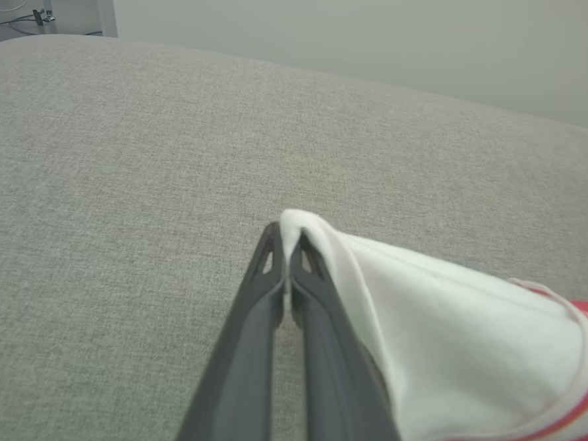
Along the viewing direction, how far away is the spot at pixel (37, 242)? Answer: 14.9cm
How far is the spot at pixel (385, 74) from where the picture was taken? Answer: 60.5cm
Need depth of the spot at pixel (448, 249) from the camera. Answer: 20.0cm
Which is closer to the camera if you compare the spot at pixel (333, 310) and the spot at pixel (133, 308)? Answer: the spot at pixel (333, 310)
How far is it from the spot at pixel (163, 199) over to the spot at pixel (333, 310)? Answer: 14.1cm
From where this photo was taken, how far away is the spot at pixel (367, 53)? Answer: 57.9cm
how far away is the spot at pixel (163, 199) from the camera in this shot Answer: 18.1cm
